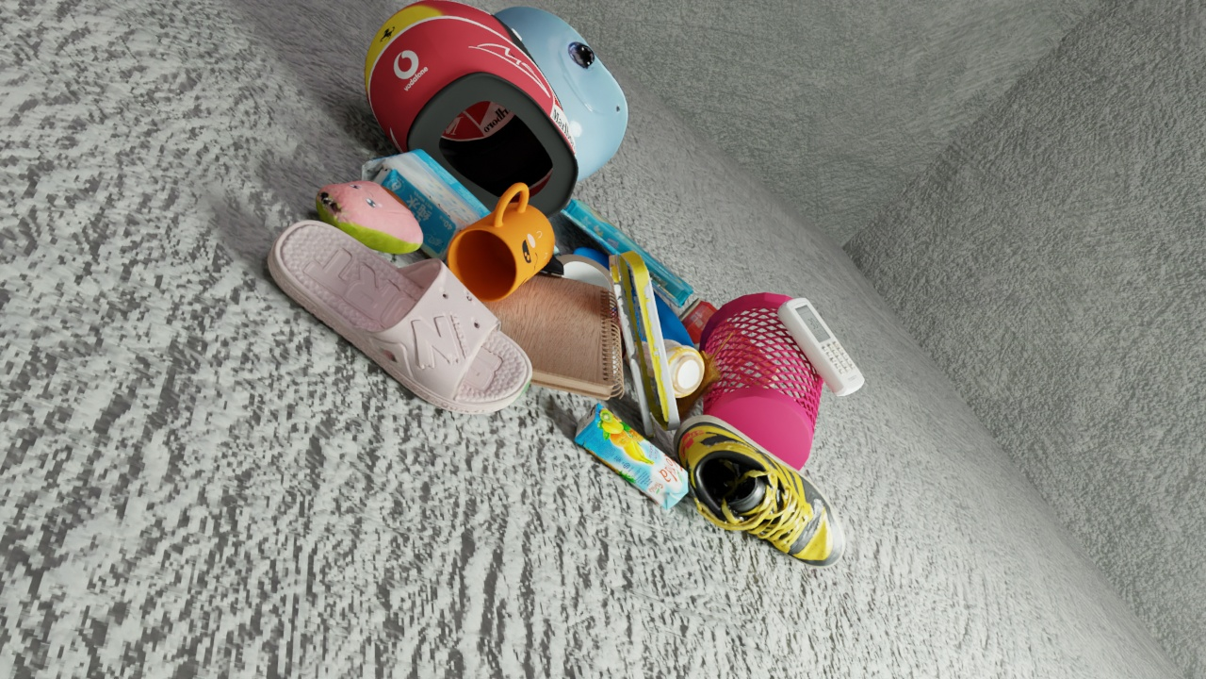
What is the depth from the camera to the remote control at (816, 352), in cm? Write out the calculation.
Opposite edges: (788, 301), (853, 393)
True size parallel to the image plane ~ 14.1 cm
Size in the image = sqrt((853 - 788)**2 + (393 - 301)**2) = 113 px
Focal length ~ 860 px
Distance = focal length * true size / size in the image = 860 * 14.1 / 113 = 107.3 cm
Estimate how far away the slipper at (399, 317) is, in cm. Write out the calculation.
Opposite edges: (294, 223), (517, 397)
True size parallel to the image plane ~ 23.3 cm
Size in the image = sqrt((517 - 294)**2 + (397 - 223)**2) = 283 px
Distance = focal length * true size / size in the image = 860 * 23.3 / 283 = 70.8 cm
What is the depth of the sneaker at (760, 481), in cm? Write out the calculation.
Opposite edges: (675, 439), (842, 553)
True size parallel to the image plane ~ 21.8 cm
Size in the image = sqrt((842 - 675)**2 + (553 - 439)**2) = 202 px
Distance = focal length * true size / size in the image = 860 * 21.8 / 202 = 92.8 cm
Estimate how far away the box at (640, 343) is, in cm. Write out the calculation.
Opposite edges: (627, 251), (663, 430)
True size parallel to the image plane ~ 19.9 cm
Size in the image = sqrt((663 - 627)**2 + (430 - 251)**2) = 183 px
Distance = focal length * true size / size in the image = 860 * 19.9 / 183 = 93.5 cm
